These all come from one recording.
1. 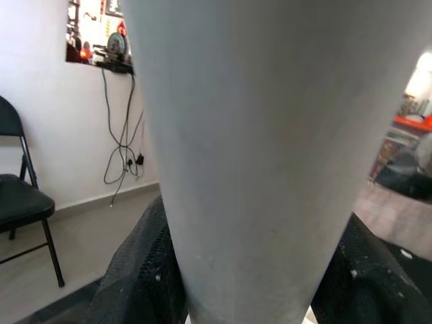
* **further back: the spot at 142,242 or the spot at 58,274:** The spot at 58,274
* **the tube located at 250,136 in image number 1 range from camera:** 45 mm
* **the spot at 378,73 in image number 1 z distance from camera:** 40 mm
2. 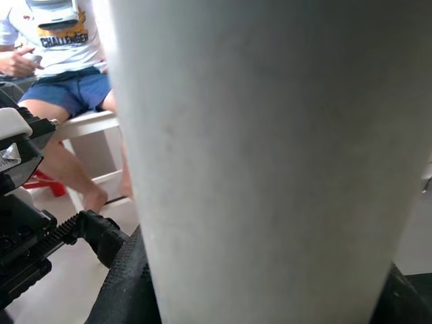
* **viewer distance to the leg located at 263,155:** 47 mm
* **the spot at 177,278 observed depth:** 61 mm
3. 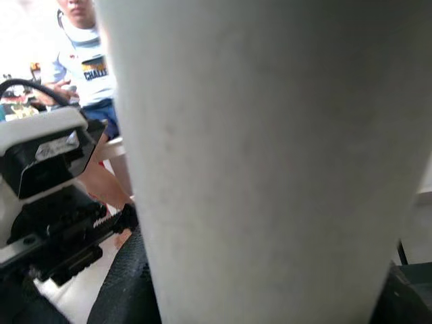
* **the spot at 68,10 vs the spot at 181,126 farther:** The spot at 68,10
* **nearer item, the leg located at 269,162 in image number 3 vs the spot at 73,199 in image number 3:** The leg located at 269,162 in image number 3
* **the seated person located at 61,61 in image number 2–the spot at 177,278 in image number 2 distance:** 1176 mm
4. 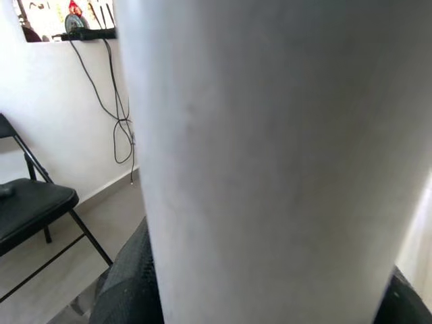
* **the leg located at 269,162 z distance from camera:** 48 mm
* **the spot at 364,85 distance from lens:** 43 mm
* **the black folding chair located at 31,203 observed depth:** 842 mm
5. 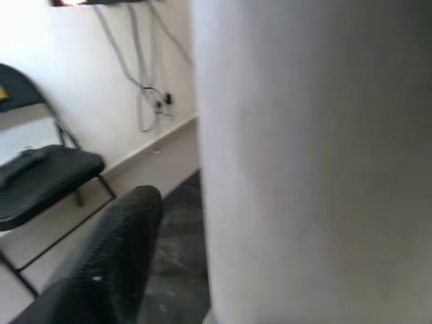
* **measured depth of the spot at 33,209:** 777 mm
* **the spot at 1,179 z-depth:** 823 mm
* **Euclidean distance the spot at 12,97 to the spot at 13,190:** 301 mm
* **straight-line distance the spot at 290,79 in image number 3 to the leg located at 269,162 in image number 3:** 14 mm
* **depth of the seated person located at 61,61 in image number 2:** 1013 mm
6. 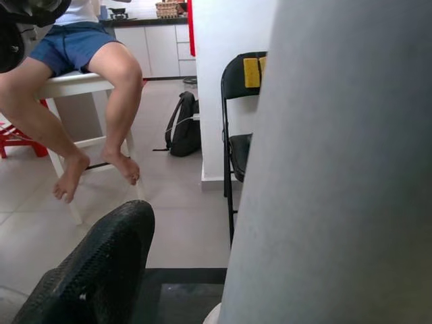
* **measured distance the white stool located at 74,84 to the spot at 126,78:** 188 mm
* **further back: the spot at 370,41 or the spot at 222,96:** The spot at 222,96
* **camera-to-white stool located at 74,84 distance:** 928 mm
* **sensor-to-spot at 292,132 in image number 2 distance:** 45 mm
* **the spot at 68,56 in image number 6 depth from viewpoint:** 939 mm
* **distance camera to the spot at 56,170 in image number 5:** 864 mm
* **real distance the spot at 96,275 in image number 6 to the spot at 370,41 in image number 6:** 103 mm
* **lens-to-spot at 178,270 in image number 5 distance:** 876 mm
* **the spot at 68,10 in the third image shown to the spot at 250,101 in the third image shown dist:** 1155 mm
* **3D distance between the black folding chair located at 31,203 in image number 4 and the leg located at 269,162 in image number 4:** 994 mm
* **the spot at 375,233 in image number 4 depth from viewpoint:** 54 mm
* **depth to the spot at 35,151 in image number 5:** 932 mm
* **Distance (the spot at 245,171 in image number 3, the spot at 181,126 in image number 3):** 14 mm
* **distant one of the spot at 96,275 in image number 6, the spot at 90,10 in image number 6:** The spot at 90,10 in image number 6
